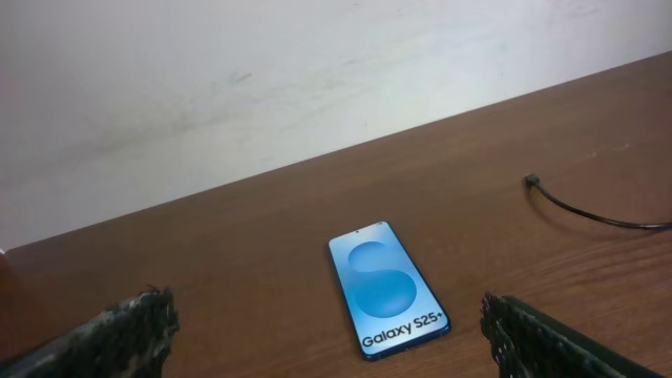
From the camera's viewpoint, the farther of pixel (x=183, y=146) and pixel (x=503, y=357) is pixel (x=183, y=146).
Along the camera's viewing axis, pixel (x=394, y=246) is 359 millimetres out.
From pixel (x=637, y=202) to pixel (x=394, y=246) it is 246 millimetres.
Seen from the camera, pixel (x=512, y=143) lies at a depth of 499 millimetres.
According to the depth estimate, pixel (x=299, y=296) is 342 millimetres from the camera.
